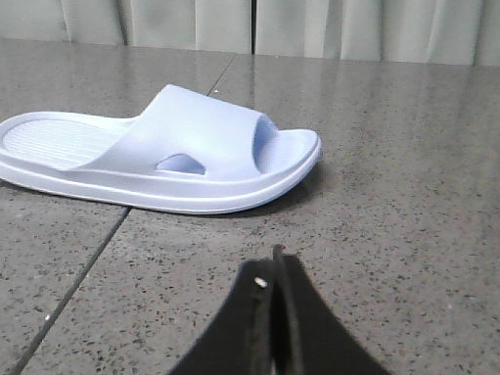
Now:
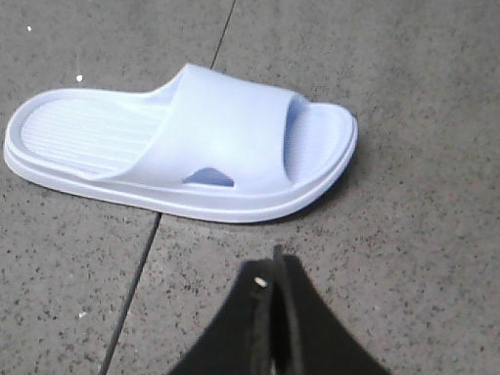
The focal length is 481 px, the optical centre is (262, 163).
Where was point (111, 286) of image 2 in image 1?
[71, 256]
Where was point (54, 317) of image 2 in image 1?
[6, 278]
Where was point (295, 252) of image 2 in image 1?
[262, 236]
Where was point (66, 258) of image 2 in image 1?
[27, 236]
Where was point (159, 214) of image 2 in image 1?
[129, 208]
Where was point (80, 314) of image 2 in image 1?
[35, 276]
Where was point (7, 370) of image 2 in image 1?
out of view
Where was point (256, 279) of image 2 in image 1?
on the gripper
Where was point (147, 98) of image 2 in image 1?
[127, 122]
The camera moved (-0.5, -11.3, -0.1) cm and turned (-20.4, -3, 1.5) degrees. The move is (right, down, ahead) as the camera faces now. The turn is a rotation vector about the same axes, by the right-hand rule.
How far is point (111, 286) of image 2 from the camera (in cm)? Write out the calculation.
Match in image 1: (71, 256)
Lens distortion: small
Corrected for the turn = (71, 256) rotated by (20.4, 3, -1.5) degrees = (101, 87)
Disparity in y = 87 − 286 = -199 px
Pixels from centre = 87 − 163 = -76 px
Depth = (focal length × move down − pixels from centre × move ahead) ÷ disparity = (481 × (-11.3) − (-76) × (-0.1)) ÷ (-199) = (-5435.3 − 7.6) ÷ (-199) = -5442.9 ÷ (-199) = 27.4 cm
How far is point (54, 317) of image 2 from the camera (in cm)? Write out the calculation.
Match in image 1: (6, 278)
Lens distortion: small
Corrected for the turn = (6, 278) rotated by (20.4, 3, -1.5) degrees = (44, 110)
Disparity in y = 110 − 317 = -207 px
Pixels from centre = 110 − 163 = -53 px
Depth = (focal length × move down − pixels from centre × move ahead) ÷ disparity = (481 × (-11.3) − (-53) × (-0.1)) ÷ (-207) = (-5435.3 − 5.3) ÷ (-207) = -5440.6 ÷ (-207) = 26.3 cm
